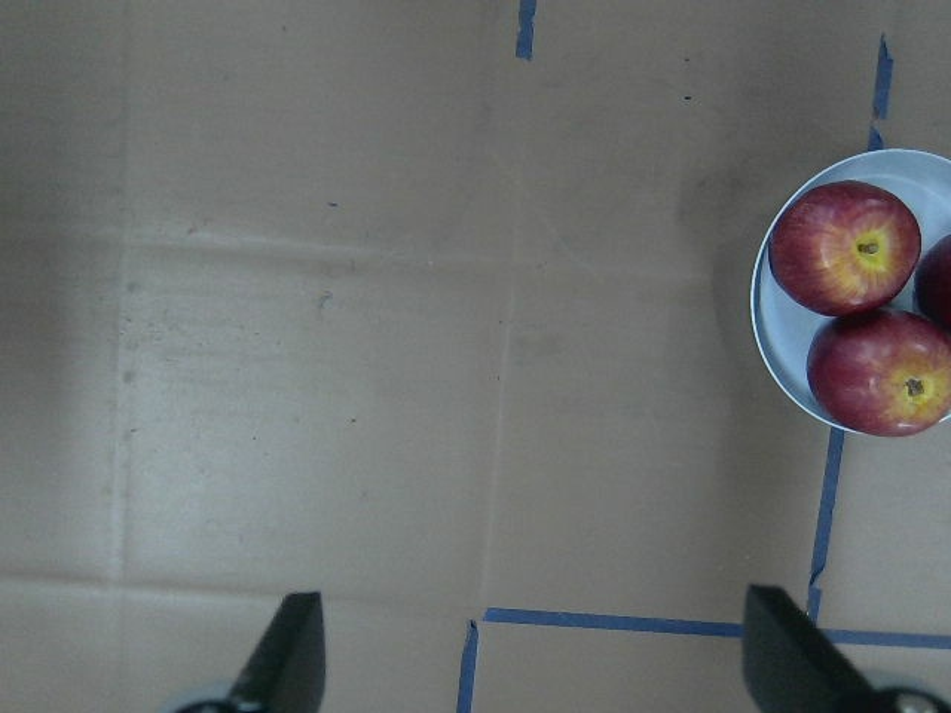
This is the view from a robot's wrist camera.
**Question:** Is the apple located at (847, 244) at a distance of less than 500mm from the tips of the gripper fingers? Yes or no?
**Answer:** Yes

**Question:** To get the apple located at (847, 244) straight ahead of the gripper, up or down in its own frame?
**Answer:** It's up.

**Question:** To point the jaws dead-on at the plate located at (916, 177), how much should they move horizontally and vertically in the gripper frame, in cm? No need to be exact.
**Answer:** The gripper should go 27cm right and 14cm up.

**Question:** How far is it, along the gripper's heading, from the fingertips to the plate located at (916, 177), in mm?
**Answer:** Approx. 308mm.

